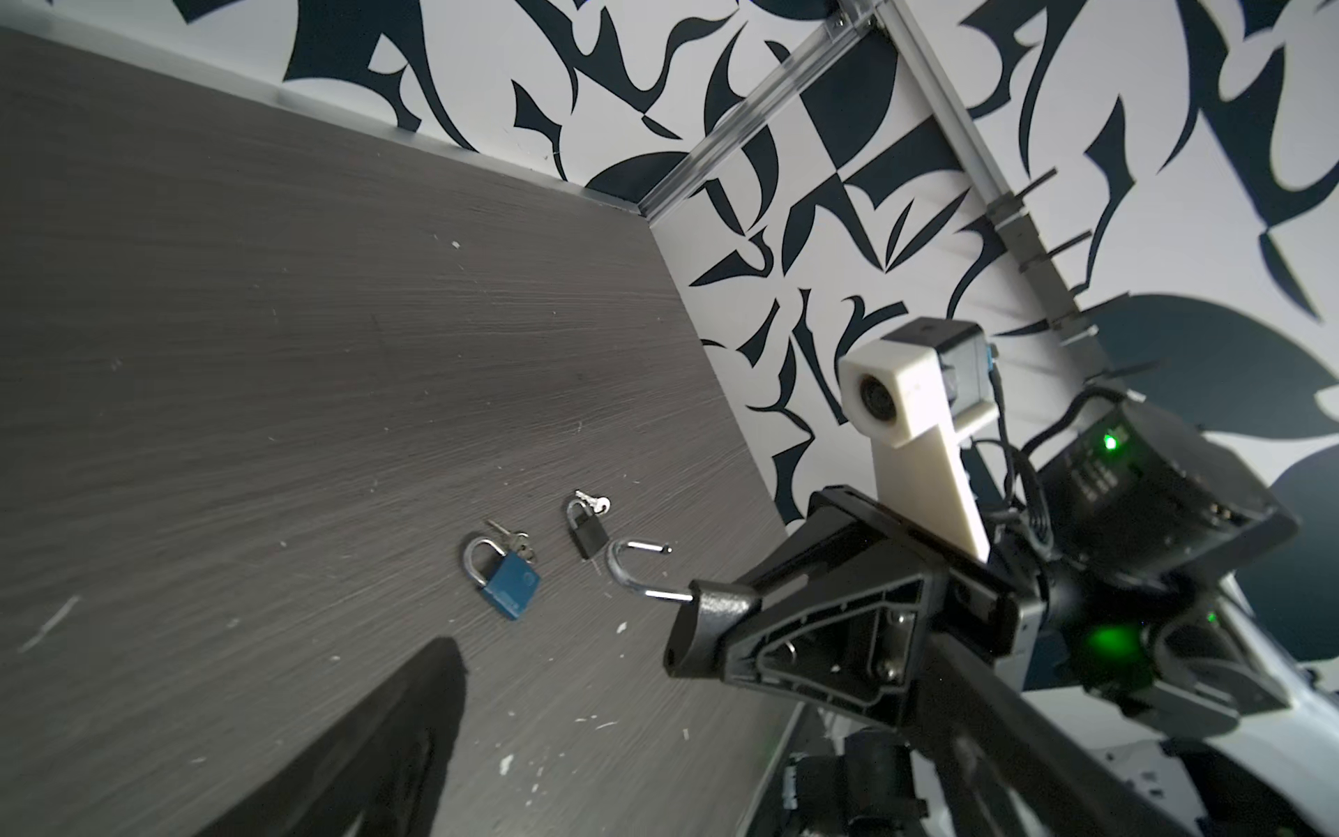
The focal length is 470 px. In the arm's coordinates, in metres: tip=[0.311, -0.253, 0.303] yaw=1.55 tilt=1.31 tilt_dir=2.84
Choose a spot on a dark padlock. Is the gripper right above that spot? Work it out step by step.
Dark padlock: pixel (722, 605)
Spot straight below the gripper: (278, 782)
Error right in the picture ≈ 0.055 m
Error up in the picture ≈ 0.034 m
Picture right, in the arm's axes = (cos(yaw), sin(yaw)) = (cos(1.55), sin(1.55)) = (0.021, 1.000)
Picture up, in the arm's axes = (-sin(yaw), cos(yaw)) = (-1.000, 0.021)
Move = error right * picture right + error up * picture up = 0.055 * (0.021, 1.000) + 0.034 * (-1.000, 0.021) = (-0.033, 0.056) m
Target = tip + move = (0.311, -0.253) + (-0.033, 0.056) = (0.278, -0.197) m
Length of the move = sqrt((-0.033)^2 + 0.056^2) = 0.065 m
Lined up (within 0.02 m)? 0.065 >= 0.02, so no
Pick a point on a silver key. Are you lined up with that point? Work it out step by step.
Silver key: pixel (513, 538)
Spot straight below the gripper: (278, 782)
Error right in the picture ≈ 0.092 m
Error up in the picture ≈ 0.156 m
Picture right, in the arm's axes = (cos(yaw), sin(yaw)) = (cos(1.55), sin(1.55)) = (0.021, 1.000)
Picture up, in the arm's axes = (-sin(yaw), cos(yaw)) = (-1.000, 0.021)
Move = error right * picture right + error up * picture up = 0.092 * (0.021, 1.000) + 0.156 * (-1.000, 0.021) = (-0.154, 0.095) m
Target = tip + move = (0.311, -0.253) + (-0.154, 0.095) = (0.157, -0.158) m
Length of the move = sqrt((-0.154)^2 + 0.095^2) = 0.181 m
Lined up (within 0.02 m)? 0.181 >= 0.02, so no
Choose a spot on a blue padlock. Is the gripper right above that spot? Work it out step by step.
Blue padlock: pixel (513, 585)
Spot straight below the gripper: (278, 782)
Error right in the picture ≈ 0.096 m
Error up in the picture ≈ 0.117 m
Picture right, in the arm's axes = (cos(yaw), sin(yaw)) = (cos(1.55), sin(1.55)) = (0.021, 1.000)
Picture up, in the arm's axes = (-sin(yaw), cos(yaw)) = (-1.000, 0.021)
Move = error right * picture right + error up * picture up = 0.096 * (0.021, 1.000) + 0.117 * (-1.000, 0.021) = (-0.115, 0.098) m
Target = tip + move = (0.311, -0.253) + (-0.115, 0.098) = (0.196, -0.155) m
Length of the move = sqrt((-0.115)^2 + 0.098^2) = 0.151 m
Lined up (within 0.02 m)? 0.151 >= 0.02, so no
